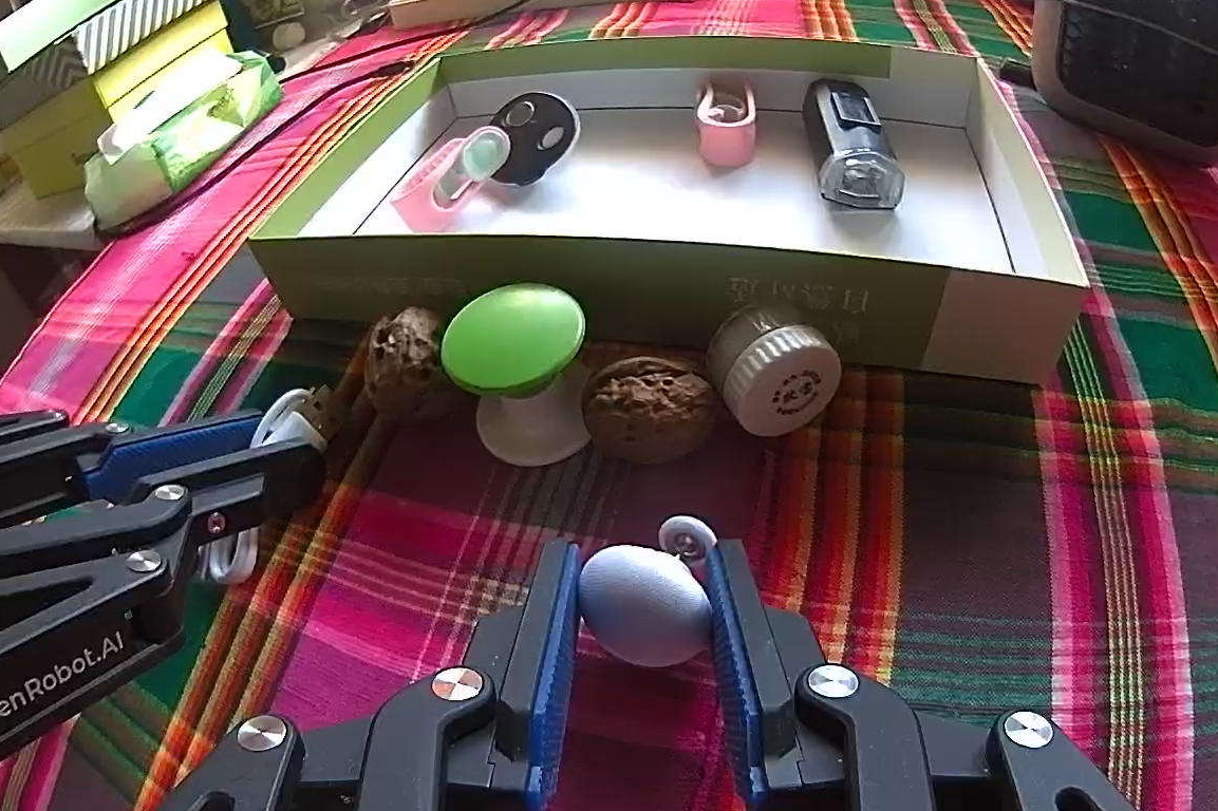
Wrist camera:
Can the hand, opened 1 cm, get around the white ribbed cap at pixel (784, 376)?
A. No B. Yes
A
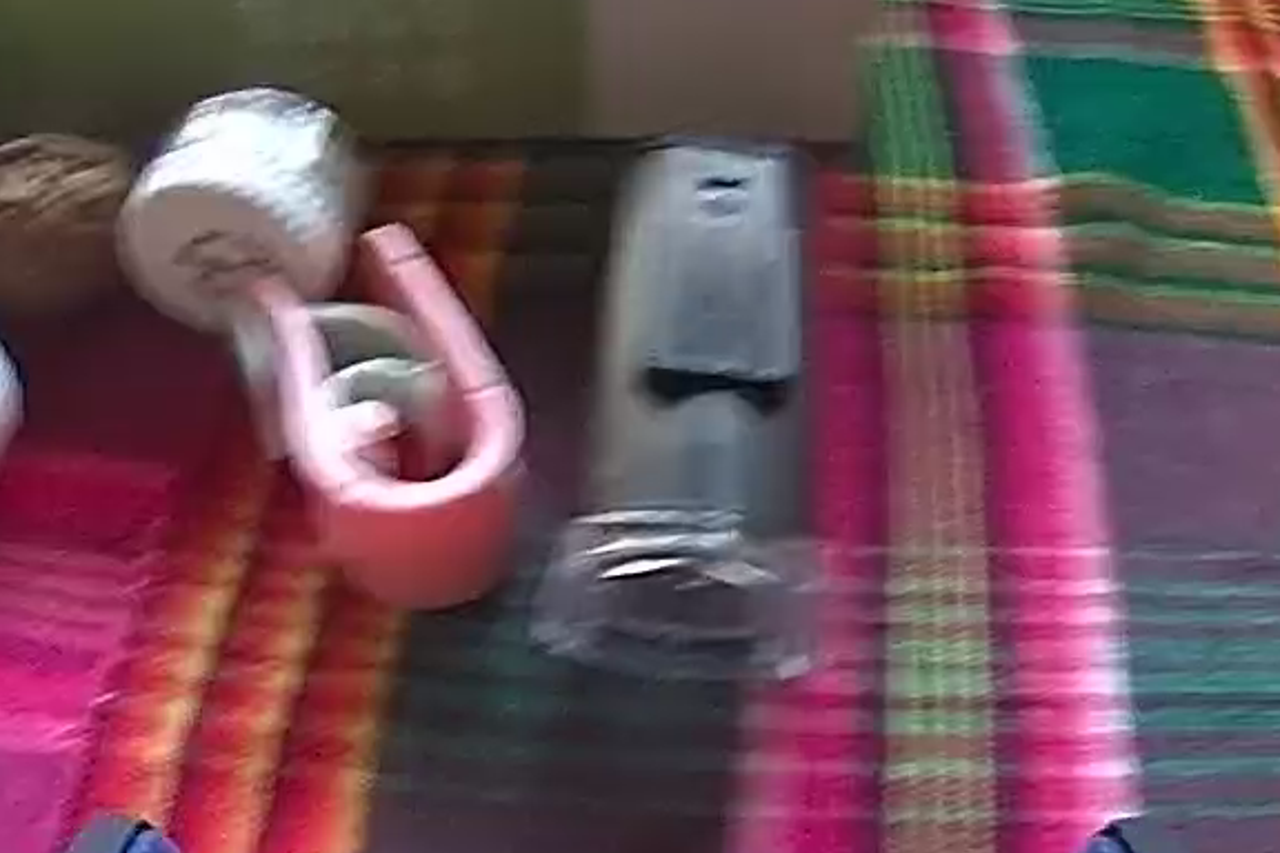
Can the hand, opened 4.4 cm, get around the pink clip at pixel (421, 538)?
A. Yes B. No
A
